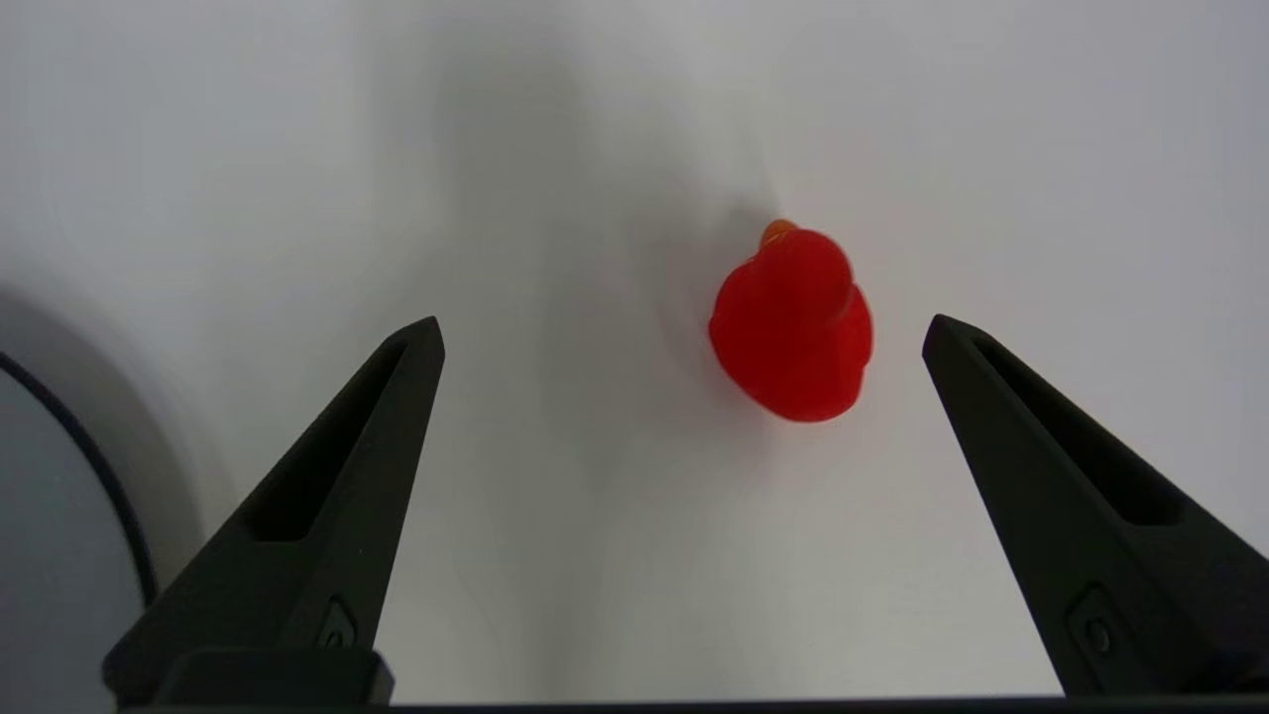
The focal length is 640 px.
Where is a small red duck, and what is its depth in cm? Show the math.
Pixel: (790, 332)
Endpoints: (731, 270), (864, 378)
Size in pixels = sqrt((864 - 731)^2 + (378 - 270)^2) = 171 px
True size: about 4.7 cm
Distance from the camera = focal length * true size / size in pixels = 640 * 4.7 / 171 = 17.6 cm
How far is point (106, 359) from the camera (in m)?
0.18
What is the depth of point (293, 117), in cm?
20.3
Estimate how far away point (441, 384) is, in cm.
18.9
